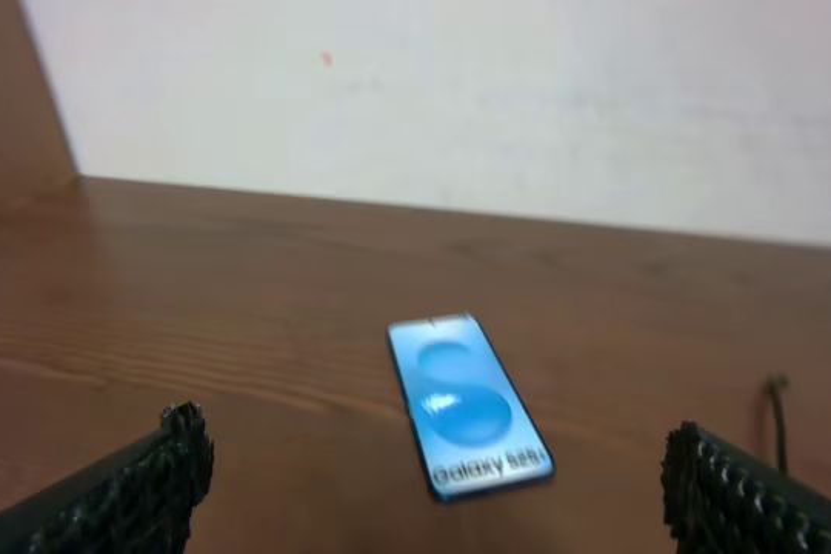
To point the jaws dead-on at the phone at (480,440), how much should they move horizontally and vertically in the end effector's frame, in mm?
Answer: right: 26 mm, down: 148 mm
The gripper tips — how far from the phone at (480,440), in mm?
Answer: 216 mm
